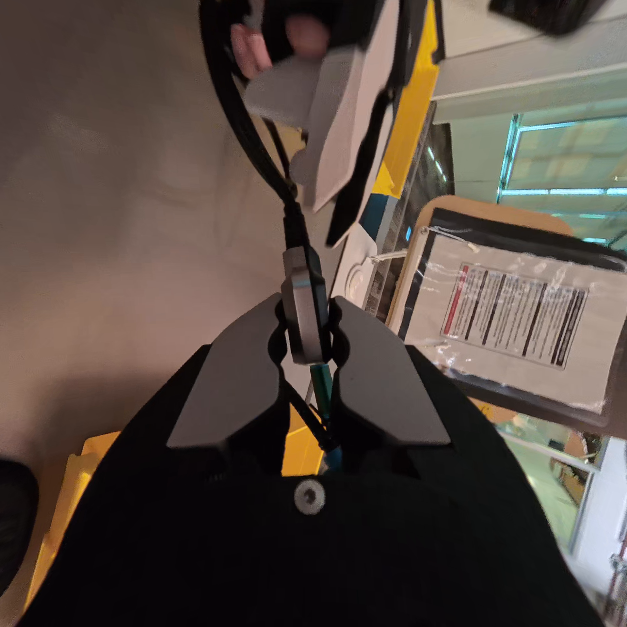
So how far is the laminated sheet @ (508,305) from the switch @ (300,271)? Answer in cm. 44.0 cm.
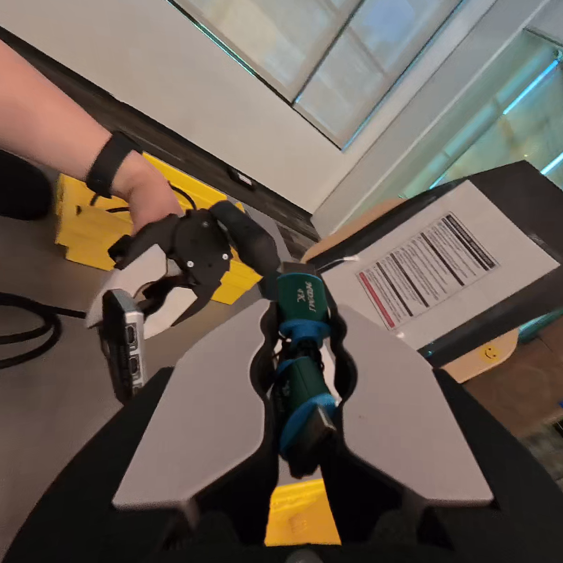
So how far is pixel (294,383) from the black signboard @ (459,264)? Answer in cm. 49.0 cm.
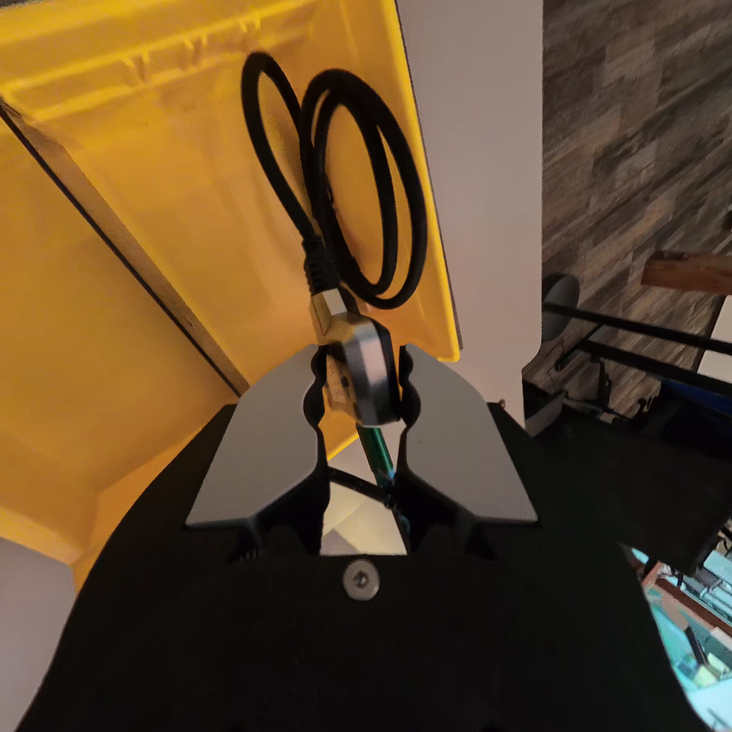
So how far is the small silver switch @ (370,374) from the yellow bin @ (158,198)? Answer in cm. 18.3 cm.
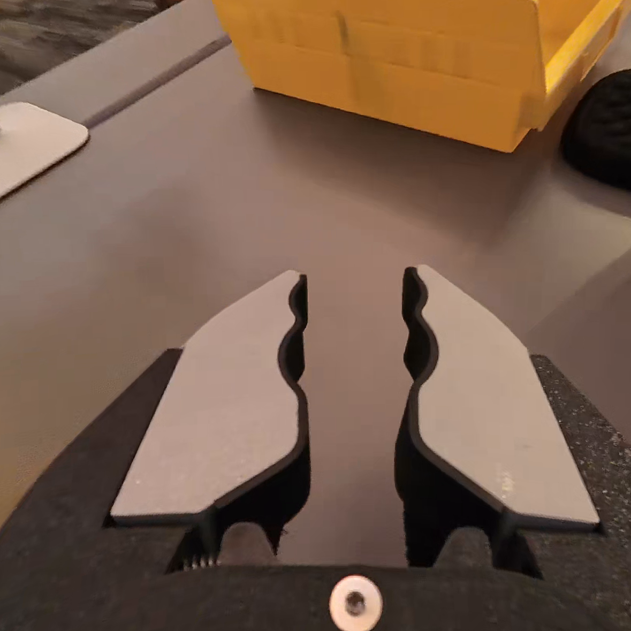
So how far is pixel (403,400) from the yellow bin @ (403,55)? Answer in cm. 23.0 cm.
